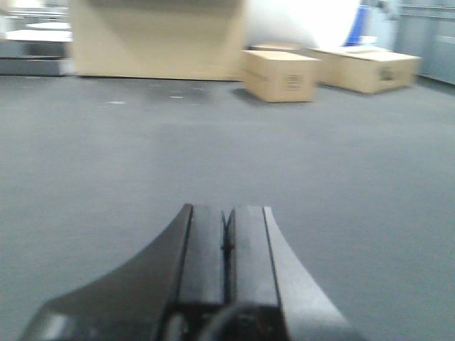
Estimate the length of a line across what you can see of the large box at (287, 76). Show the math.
Real span ≈ 18.5 cm
Endpoints: (244, 75), (316, 78)
Span in the image = √((316 − 244)² + (78 − 75)²) = 72 px
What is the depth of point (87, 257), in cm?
30.0
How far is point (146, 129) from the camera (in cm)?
58.9
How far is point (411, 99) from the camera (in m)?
0.899
